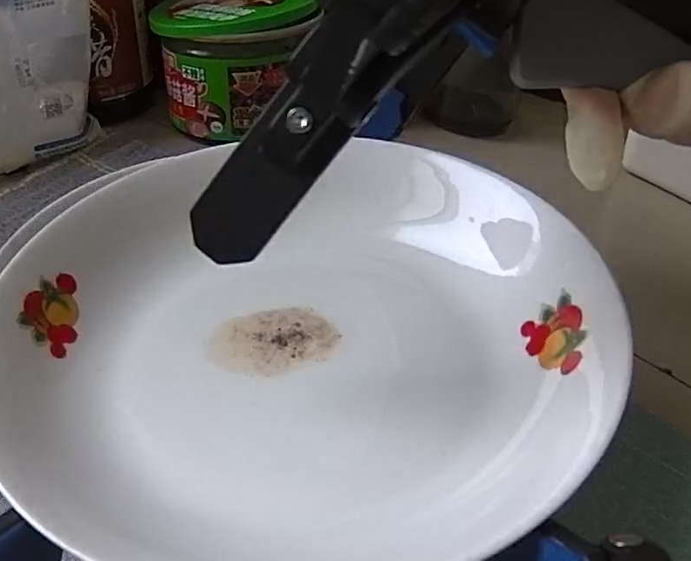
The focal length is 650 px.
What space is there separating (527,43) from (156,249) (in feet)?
0.418

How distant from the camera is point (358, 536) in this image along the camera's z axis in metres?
0.134

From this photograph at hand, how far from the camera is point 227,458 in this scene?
153 mm

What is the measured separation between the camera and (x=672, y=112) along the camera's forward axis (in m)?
0.160

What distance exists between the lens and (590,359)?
14.4cm

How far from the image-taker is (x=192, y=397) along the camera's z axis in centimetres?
16.7

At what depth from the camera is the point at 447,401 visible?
6.61 inches

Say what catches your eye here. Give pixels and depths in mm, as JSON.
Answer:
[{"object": "stained plate", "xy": [297, 387], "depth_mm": 173}]

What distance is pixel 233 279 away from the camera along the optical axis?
204 mm

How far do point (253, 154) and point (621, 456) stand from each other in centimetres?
18.1

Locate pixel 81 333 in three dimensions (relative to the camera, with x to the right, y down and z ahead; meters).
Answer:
(-0.074, 0.014, 0.171)

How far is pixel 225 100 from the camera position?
35.6 cm

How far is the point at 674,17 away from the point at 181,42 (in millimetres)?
268

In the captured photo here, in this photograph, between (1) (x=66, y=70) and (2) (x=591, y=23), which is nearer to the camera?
(2) (x=591, y=23)

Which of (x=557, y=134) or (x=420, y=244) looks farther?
(x=557, y=134)

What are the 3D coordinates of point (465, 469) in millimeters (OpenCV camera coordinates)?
(29, 44, 148)

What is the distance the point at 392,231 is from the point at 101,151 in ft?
0.746

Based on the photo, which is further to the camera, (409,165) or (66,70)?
(66,70)
